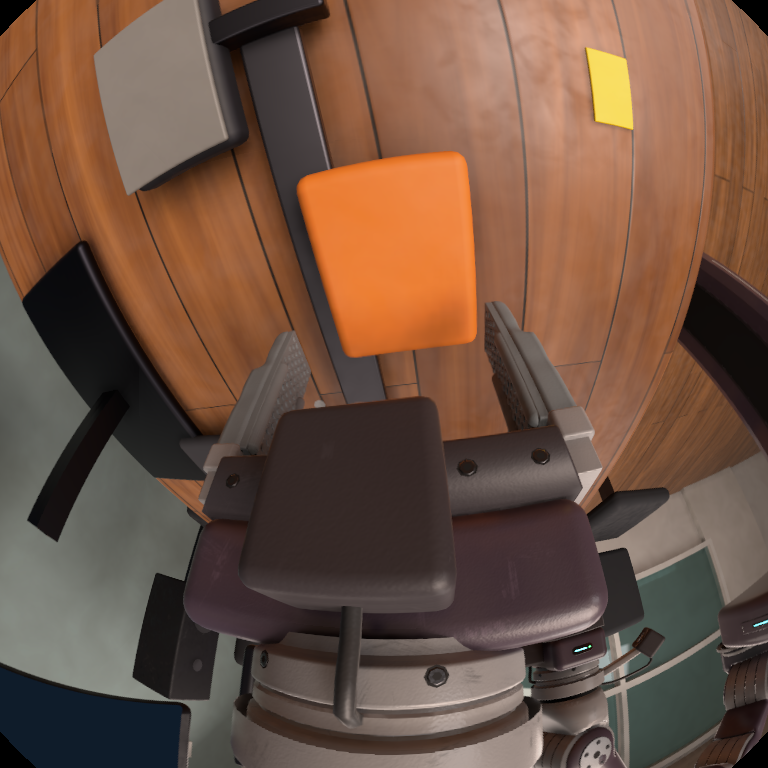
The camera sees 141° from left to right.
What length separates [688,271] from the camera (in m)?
0.19

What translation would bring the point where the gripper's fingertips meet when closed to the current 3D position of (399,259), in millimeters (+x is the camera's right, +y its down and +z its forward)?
(5, -43, 2)

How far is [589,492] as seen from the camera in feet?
1.54

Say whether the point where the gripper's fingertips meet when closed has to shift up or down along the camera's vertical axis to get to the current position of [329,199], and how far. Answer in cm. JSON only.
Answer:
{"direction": "up", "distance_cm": 6.9}

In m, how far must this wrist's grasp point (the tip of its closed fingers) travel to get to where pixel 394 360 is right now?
0.13

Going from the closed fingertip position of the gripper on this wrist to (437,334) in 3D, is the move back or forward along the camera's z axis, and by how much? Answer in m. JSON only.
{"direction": "forward", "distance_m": 0.033}

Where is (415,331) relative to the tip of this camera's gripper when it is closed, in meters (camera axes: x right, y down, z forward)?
(0.016, -0.009, 0.032)

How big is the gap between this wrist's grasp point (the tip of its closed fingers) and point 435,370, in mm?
140

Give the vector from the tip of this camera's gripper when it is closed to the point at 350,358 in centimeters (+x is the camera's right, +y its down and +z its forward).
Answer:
(-3.2, 0.2, 10.2)

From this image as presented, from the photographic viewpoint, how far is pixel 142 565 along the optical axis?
4.356ft

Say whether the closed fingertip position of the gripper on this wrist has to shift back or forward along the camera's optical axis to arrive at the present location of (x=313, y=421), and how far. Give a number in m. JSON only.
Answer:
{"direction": "back", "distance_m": 0.100}

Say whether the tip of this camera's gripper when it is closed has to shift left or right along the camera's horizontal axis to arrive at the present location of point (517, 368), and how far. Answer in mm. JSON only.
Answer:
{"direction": "right", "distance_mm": 43}

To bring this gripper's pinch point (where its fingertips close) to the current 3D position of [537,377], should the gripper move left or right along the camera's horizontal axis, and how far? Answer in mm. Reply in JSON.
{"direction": "right", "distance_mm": 48}

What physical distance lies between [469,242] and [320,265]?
82 mm

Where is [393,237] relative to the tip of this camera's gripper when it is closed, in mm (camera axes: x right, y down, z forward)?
(1, -53, -6)

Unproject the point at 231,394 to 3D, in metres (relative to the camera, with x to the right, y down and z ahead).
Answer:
(-0.168, 0.012, 0.317)

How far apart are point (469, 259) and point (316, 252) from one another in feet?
0.28

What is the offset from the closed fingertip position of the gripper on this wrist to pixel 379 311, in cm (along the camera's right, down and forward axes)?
(-0.6, -1.9, 2.4)

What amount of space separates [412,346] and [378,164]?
0.11 metres

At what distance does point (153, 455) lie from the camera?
0.38 metres
